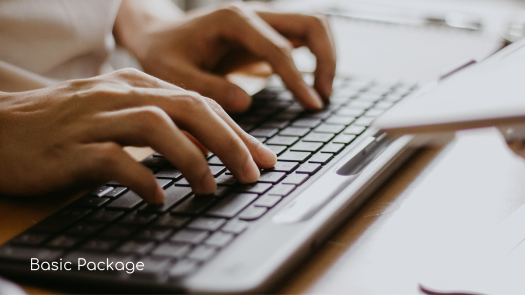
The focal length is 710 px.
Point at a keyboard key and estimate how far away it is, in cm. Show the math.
Pixel: (61, 219)
Edge pixels: (33, 230), (91, 209)
Size in the image = √((91 − 33)² + (230 − 209)²) = 62 px
Actual size ≈ 3.1 cm
Distance from the camera = focal length × actual size ÷ size in the image = 710 × 3.1 ÷ 62 = 35.5 cm
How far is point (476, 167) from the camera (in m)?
0.451
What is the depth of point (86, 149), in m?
0.370
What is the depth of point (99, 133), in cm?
37.1
